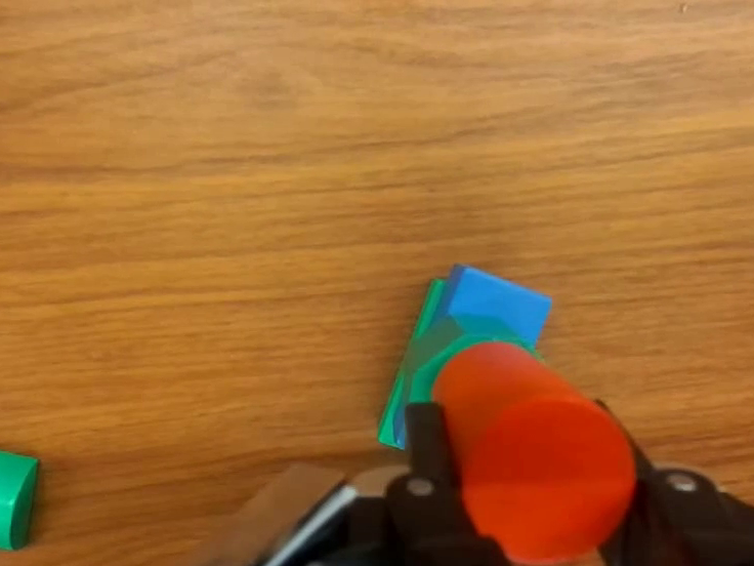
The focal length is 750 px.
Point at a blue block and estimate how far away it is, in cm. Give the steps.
Position in the image: (482, 293)
Endpoints: (444, 291), (545, 320)
Apparent span = √((545 - 444)² + (320 - 291)²) = 105 px
Real span ≈ 3.3 cm
Depth = focal length · real span / apparent span = 750 · 3.3 / 105 = 23.6 cm
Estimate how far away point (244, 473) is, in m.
0.276
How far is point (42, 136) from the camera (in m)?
0.254
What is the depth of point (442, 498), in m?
0.123
